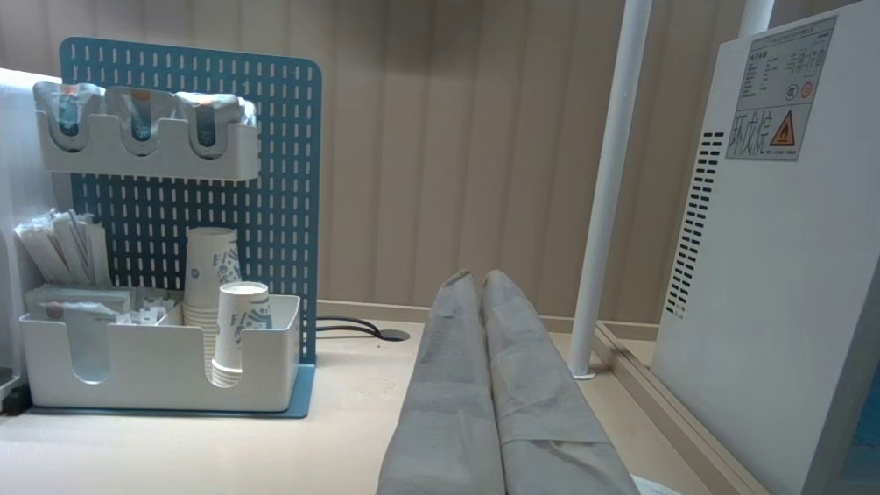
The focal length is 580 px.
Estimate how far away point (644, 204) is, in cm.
98.8
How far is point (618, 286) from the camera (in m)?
1.028
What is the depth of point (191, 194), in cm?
70.3
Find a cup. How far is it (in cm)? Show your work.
Position in the image: (243, 296)
Edges: (218, 323), (270, 327)
Apparent span = √((270 − 218)² + (327 − 323)²) = 52 px
Actual span ≈ 5.5 cm
Distance from the camera = focal length × actual span / apparent span = 580 × 5.5 / 52 = 61.3 cm
